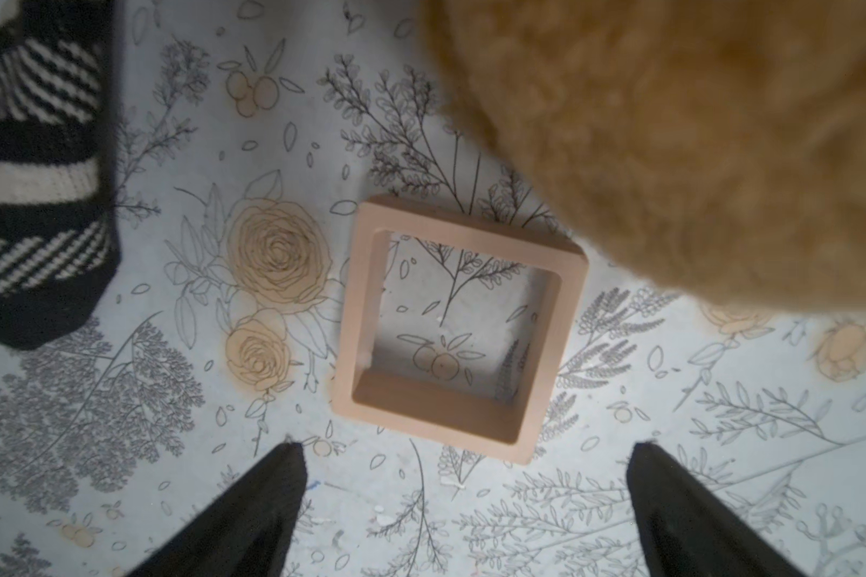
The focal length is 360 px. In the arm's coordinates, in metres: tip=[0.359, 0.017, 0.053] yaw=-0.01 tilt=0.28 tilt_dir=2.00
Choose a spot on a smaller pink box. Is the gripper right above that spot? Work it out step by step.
Smaller pink box: at (435, 415)
Spot straight below the gripper: (481, 376)
Error right in the image ≈ -0.014 m
Error up in the image ≈ -0.006 m
Image right, in the arm's axes = (cos(yaw), sin(yaw)) = (cos(-0.01), sin(-0.01)) = (1.000, -0.010)
Image up, in the arm's axes = (-sin(yaw), cos(yaw)) = (0.010, 1.000)
Move = error right · image right + error up · image up = -0.014 · (1.000, -0.010) + (-0.006) · (0.010, 1.000) = (-0.014, -0.006) m
Target = tip + move = (0.359, 0.017) + (-0.014, -0.006) = (0.345, 0.011) m
Distance to move = √((-0.014)² + (-0.006)²) = 0.015 m
Lined up (within 0.02 m)? 0.015 < 0.02, so yes
